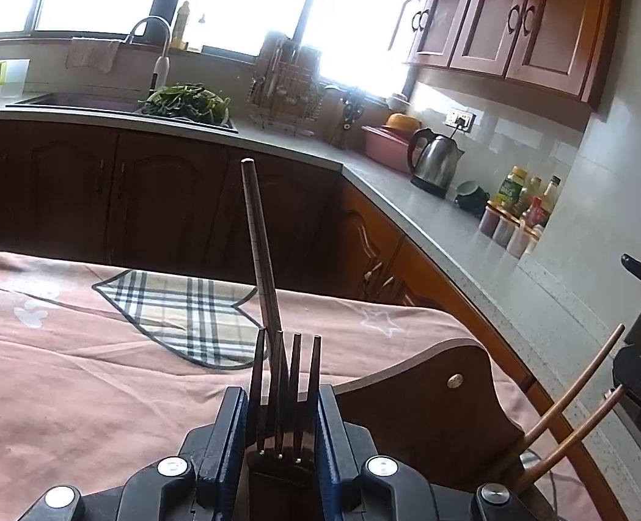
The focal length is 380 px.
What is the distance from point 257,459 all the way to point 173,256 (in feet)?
3.962

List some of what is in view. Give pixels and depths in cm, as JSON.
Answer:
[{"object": "fork", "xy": [286, 388], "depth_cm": 12.1}]

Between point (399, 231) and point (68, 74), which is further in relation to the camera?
point (68, 74)

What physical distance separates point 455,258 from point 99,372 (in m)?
0.633

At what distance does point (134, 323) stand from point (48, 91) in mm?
1544

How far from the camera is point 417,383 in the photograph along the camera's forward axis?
0.412 feet

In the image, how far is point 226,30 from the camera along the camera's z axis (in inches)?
59.74

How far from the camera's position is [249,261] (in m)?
1.301

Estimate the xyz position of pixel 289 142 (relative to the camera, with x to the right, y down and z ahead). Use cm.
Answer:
(-10.1, -41.1, 126.7)

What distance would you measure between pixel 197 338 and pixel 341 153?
47.61 inches

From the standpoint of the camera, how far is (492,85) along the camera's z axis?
3.786ft

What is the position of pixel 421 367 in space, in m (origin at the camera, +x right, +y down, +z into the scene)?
(0.036, 0.036, 0.124)

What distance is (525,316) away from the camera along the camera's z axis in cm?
57.3

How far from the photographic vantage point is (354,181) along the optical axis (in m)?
1.122

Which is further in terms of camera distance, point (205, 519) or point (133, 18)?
point (133, 18)

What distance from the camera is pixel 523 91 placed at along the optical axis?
96.3 cm

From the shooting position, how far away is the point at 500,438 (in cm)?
14.6

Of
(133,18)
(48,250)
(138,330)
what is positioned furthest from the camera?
(133,18)
